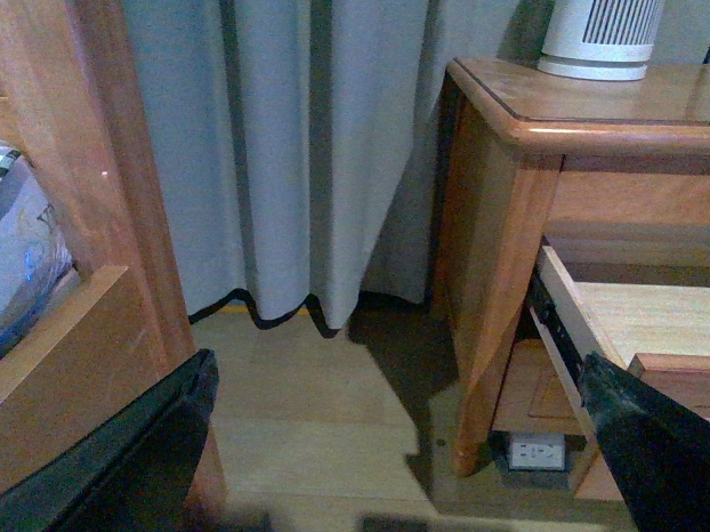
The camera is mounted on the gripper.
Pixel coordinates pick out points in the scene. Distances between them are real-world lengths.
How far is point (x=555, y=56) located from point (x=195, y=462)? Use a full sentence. Point (x=195, y=462) lies at a distance from point (x=555, y=56) of about 64.8 cm.
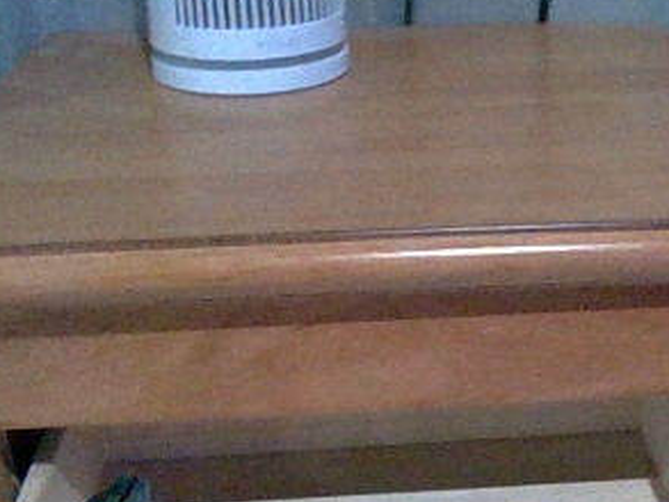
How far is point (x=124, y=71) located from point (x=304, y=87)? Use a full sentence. Point (x=304, y=87) lies at a distance from point (x=124, y=71) of about 12.9 cm.
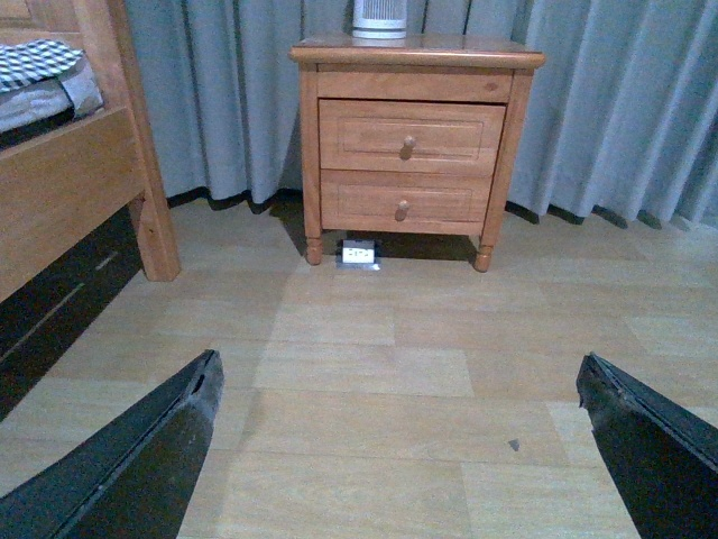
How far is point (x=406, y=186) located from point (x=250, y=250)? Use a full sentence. Point (x=250, y=250) lies at a distance from point (x=406, y=186) of about 47.1 cm.
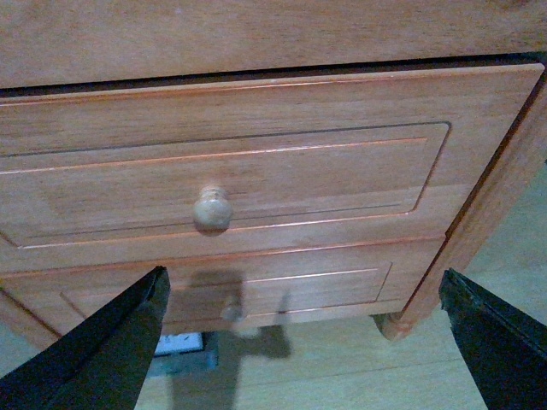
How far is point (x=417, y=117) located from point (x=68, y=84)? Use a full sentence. Point (x=68, y=84) lies at a distance from point (x=417, y=117) of about 18.2 cm.
